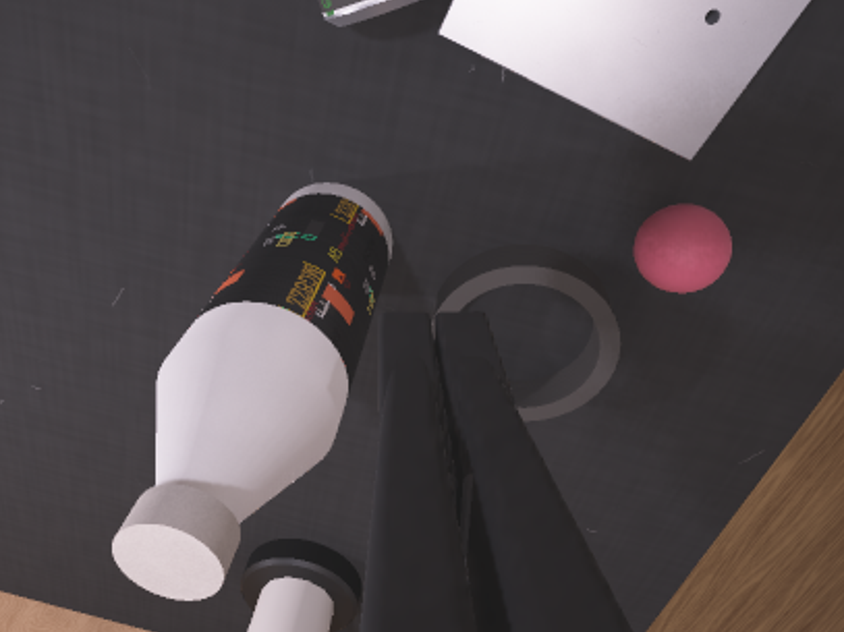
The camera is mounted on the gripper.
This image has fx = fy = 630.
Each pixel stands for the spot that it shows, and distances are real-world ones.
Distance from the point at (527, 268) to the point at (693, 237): 0.07 m
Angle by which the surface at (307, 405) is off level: 65°
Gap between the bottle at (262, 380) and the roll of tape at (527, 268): 0.03 m
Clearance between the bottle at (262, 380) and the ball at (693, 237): 0.11 m
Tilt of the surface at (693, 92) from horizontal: 0°
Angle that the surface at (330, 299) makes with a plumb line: 0°
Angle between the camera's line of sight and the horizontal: 58°
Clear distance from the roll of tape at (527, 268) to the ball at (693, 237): 0.02 m
